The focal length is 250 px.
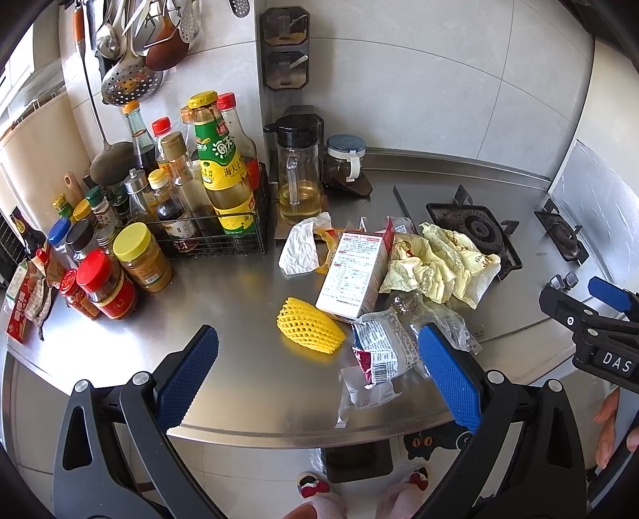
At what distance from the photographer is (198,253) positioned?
1.343 feet

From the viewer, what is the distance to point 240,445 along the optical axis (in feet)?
0.746

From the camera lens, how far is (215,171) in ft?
0.946

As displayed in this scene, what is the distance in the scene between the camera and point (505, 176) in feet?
2.040

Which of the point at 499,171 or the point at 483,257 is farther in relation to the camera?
the point at 499,171

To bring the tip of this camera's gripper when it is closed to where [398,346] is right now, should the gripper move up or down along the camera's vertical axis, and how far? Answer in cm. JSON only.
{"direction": "down", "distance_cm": 6.4}

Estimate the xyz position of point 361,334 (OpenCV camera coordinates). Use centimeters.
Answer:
(4.6, 8.7, 26.4)

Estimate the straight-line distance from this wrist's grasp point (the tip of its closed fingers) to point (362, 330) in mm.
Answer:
151

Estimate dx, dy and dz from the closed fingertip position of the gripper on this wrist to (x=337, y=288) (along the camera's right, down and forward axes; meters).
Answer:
(0.022, 0.004, 0.170)

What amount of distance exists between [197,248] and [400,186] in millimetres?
460

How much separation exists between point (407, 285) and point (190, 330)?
31.8cm

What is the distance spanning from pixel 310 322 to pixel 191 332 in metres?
0.187

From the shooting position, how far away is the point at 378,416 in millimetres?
258

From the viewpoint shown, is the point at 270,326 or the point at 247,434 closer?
the point at 247,434

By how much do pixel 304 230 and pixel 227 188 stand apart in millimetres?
145

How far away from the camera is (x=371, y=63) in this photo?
405 millimetres

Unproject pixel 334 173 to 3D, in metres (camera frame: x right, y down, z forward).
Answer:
(0.032, -0.181, 0.513)

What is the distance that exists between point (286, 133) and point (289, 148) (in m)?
0.024

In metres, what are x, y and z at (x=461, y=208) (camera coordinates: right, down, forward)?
(0.330, -0.112, 0.500)

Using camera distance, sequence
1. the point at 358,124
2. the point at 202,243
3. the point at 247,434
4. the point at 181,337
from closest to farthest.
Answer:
the point at 247,434 < the point at 181,337 < the point at 202,243 < the point at 358,124

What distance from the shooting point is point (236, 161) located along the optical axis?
300mm

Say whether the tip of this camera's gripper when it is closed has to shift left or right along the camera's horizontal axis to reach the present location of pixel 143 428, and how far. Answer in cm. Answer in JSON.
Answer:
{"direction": "left", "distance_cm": 5.0}

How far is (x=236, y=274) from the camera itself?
0.391m

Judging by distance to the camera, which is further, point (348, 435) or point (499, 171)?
point (499, 171)

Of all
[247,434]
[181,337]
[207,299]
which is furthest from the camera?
[207,299]

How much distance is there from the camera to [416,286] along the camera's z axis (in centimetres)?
29.5

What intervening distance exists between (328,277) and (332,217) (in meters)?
0.199
